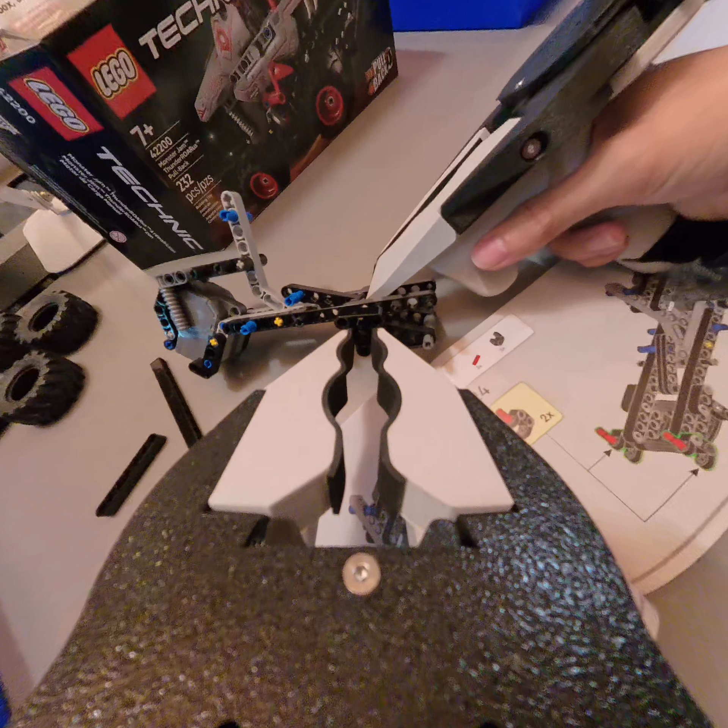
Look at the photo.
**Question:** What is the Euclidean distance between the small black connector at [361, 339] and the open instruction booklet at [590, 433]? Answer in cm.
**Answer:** Somewhere around 11.8 cm.

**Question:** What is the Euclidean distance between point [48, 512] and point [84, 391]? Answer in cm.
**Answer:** Somewhere around 8.9 cm.

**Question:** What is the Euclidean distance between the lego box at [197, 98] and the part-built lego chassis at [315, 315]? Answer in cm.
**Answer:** Somewhere around 18.0 cm.

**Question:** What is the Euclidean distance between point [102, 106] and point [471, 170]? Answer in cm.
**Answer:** Somewhere around 21.4 cm.

